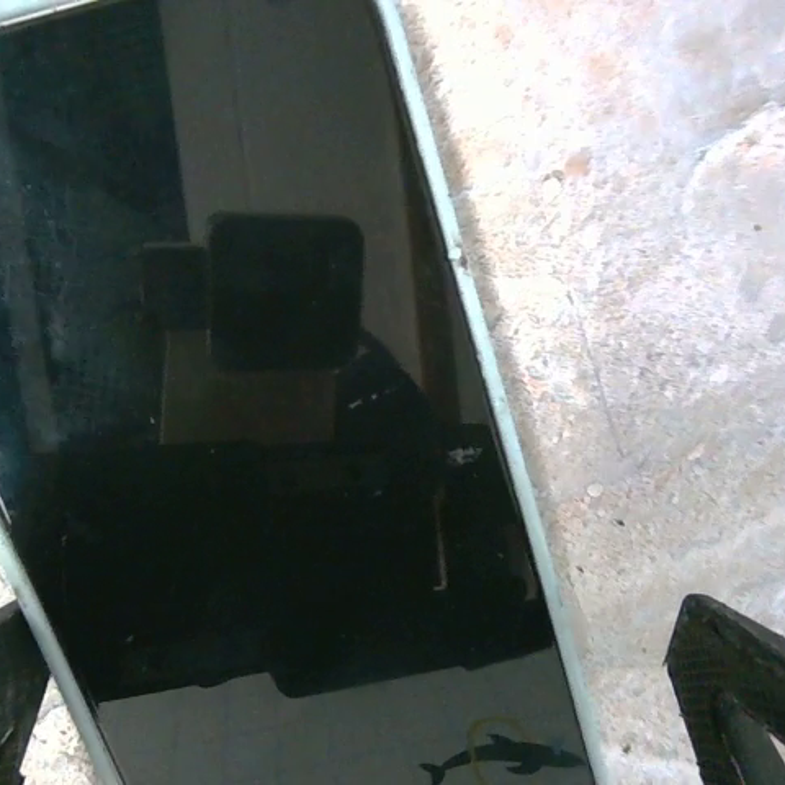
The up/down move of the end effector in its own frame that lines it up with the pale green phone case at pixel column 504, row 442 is two centimetres up.
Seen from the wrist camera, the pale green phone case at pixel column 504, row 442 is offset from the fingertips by two centimetres to the right.
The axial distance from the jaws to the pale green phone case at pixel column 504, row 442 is two centimetres.
